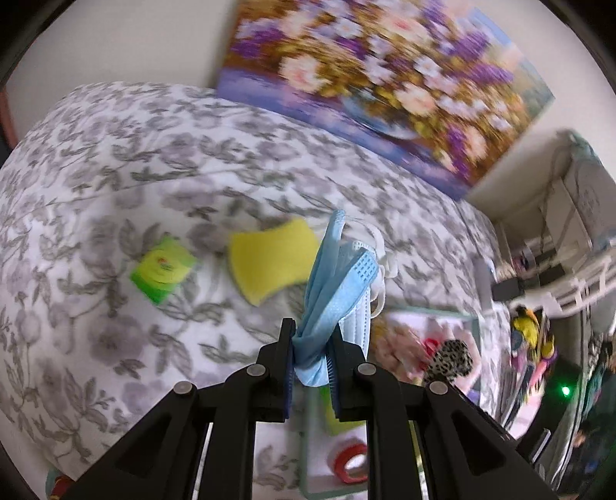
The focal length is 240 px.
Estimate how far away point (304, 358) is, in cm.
10.3
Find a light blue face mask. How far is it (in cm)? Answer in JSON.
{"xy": [347, 282], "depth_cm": 10.0}
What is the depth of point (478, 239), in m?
0.458
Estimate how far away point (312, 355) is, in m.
0.103
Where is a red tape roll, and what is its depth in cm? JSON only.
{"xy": [347, 455], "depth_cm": 19.6}
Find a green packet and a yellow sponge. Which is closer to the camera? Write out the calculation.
Green packet: pixel (163, 268), depth ≈ 20.2 cm
Yellow sponge: pixel (274, 259), depth ≈ 23.6 cm
Depths: 20.2 < 23.6
Closer to the camera: green packet
